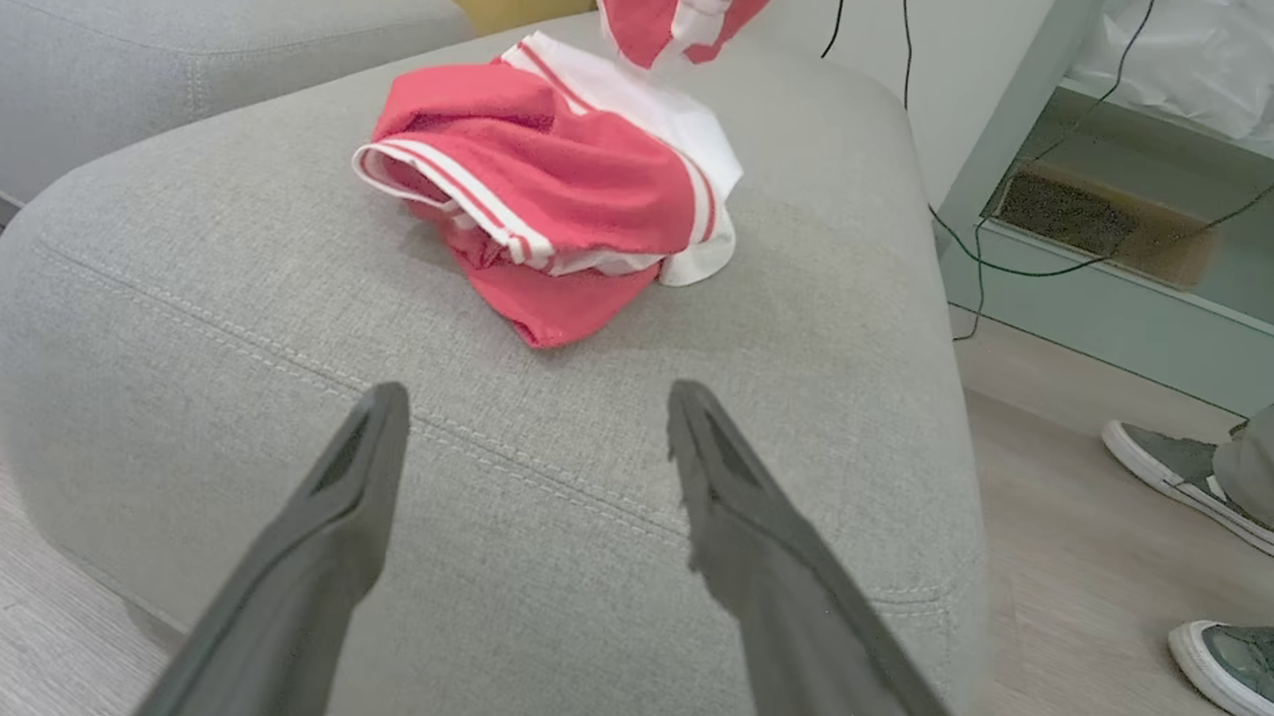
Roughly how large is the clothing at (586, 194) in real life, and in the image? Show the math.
Real size ~ 15.9 cm
Opposite edges: (457, 65), (676, 284)
Apparent size = sqrt((676 - 457)**2 + (284 - 65)**2) = 310 px
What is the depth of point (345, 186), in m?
0.39
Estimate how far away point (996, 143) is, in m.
1.18
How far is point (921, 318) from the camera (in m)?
0.42
